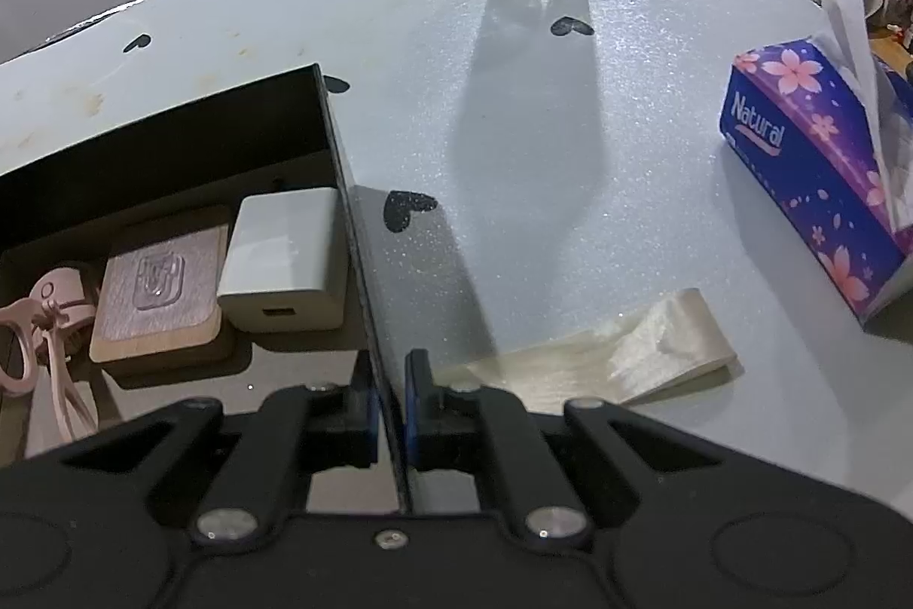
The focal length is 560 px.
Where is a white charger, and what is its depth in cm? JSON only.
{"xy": [282, 258], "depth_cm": 20.1}
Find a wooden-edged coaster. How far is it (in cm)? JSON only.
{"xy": [157, 289], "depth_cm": 21.7}
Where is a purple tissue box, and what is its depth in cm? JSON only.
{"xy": [836, 176], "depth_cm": 15.8}
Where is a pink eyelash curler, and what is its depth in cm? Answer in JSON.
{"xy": [30, 341], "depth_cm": 16.9}
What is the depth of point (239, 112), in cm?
22.0
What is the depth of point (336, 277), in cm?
19.9
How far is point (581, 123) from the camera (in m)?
0.264
